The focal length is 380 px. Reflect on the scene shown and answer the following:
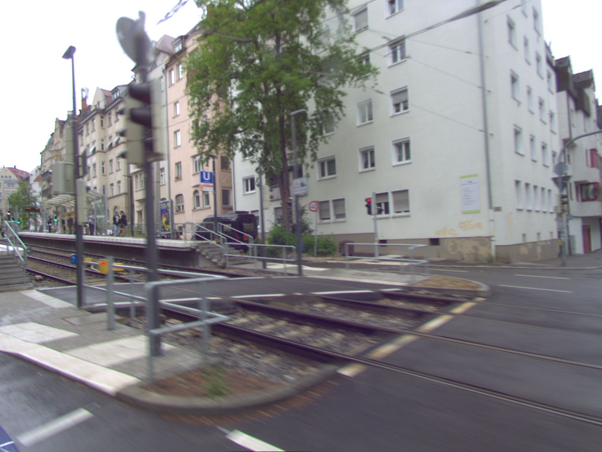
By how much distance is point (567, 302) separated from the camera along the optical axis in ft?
25.2

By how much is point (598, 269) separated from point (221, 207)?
26667mm

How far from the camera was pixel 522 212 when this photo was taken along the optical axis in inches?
785

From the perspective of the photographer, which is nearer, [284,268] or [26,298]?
[26,298]

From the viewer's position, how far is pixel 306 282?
36.6 feet

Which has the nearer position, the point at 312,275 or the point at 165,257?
the point at 312,275

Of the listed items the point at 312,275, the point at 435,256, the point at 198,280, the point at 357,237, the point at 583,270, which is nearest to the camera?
the point at 198,280

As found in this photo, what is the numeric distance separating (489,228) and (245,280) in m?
12.3

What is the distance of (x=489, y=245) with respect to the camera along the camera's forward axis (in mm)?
18290

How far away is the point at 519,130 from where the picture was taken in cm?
2076

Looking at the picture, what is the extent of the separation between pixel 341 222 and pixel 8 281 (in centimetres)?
1802

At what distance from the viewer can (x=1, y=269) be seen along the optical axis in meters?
10.3

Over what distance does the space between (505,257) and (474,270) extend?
299 cm

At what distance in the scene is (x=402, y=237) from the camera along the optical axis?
21222mm

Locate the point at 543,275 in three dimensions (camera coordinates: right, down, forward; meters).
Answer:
(8.17, 1.62, 13.35)

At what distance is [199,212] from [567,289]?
100 ft

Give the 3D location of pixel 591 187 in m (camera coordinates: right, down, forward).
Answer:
(24.06, -3.16, 33.12)

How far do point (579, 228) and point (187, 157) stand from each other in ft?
115

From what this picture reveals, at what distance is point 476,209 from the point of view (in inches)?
733

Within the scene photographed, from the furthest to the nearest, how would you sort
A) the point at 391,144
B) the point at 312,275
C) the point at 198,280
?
1. the point at 391,144
2. the point at 312,275
3. the point at 198,280

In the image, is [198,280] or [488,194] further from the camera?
[488,194]

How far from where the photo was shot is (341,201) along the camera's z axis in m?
24.1

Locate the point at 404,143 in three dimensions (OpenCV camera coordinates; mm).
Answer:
(5673, -4447, 21298)
